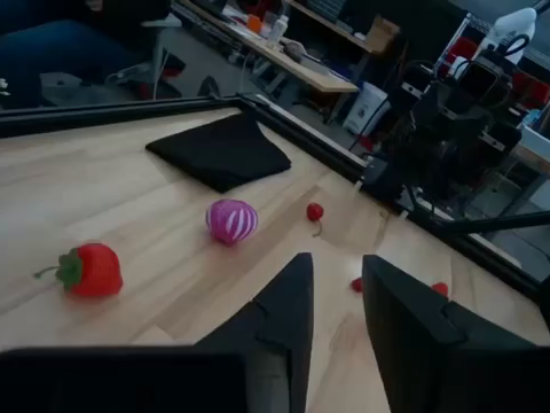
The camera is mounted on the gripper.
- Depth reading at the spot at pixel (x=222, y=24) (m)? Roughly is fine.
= 2.21
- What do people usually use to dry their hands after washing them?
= A towel
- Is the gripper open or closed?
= The gripper is open, with a gap between its two black fingers.
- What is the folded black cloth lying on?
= A light wooden tabletop
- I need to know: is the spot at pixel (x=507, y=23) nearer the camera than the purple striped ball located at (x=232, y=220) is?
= no
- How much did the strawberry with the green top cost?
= Can't tell from the photo
